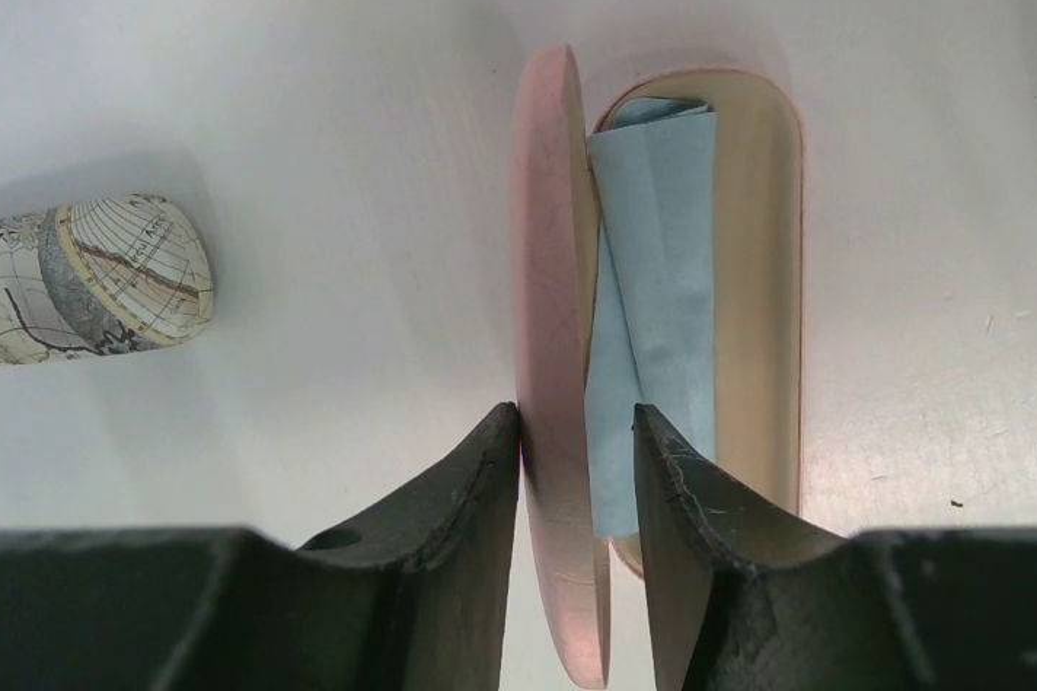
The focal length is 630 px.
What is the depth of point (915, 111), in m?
0.170
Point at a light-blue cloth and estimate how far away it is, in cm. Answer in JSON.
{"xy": [650, 354], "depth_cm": 18.8}
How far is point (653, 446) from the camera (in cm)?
11.5
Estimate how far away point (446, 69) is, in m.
0.209
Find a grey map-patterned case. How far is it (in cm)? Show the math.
Position in the image: (88, 271)
Edges: (72, 206), (91, 355)
Apparent size = sqrt((91 - 72)^2 + (355 - 206)^2) = 150 px
True size: about 5.8 cm
Depth = focal length * true size / apparent size = 630 * 5.8 / 150 = 24.4 cm
